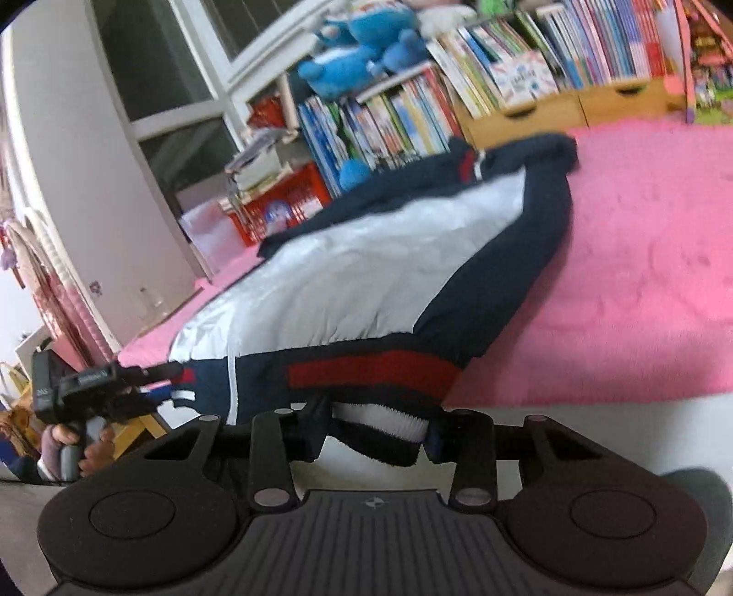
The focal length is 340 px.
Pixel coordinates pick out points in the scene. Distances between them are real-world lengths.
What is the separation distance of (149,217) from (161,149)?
25.0 cm

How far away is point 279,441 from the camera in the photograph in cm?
7.9

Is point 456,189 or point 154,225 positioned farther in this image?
point 154,225

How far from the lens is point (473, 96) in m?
0.620

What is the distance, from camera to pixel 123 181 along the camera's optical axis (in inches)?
27.72

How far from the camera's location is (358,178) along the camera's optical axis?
2.416 ft

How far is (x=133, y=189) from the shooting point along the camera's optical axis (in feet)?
2.385

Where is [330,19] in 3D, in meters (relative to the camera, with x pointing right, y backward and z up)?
(-0.102, -0.581, 0.683)

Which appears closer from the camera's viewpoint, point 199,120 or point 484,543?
point 484,543

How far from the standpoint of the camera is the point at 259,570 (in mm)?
38

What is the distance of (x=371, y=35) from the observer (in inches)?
22.77

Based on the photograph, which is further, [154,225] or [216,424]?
[154,225]

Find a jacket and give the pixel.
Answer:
[367, 275]

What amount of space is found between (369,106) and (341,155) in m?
0.138

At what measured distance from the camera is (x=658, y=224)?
0.170 m

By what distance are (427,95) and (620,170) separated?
503 millimetres

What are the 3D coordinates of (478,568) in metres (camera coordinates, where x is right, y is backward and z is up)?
(0.015, -0.039, -0.037)

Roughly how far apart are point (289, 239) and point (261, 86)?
0.749 metres
